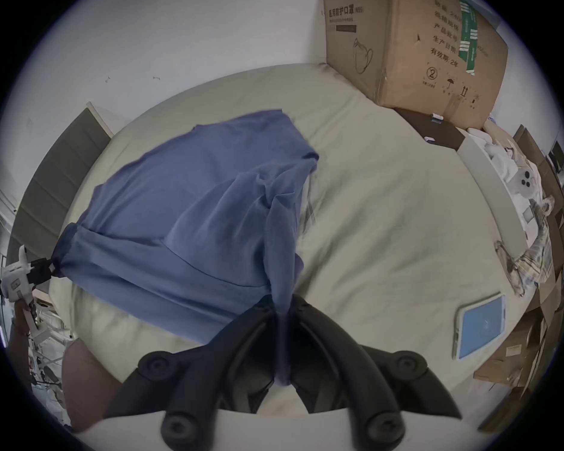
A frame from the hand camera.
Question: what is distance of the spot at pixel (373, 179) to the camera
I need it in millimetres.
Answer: 216 millimetres

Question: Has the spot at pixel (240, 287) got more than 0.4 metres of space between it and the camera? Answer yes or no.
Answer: No

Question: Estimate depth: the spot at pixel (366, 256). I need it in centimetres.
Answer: 17.3 centimetres

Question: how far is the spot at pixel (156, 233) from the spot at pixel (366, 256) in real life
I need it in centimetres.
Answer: 28.3 centimetres

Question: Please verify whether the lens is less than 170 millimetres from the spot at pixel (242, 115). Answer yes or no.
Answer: No

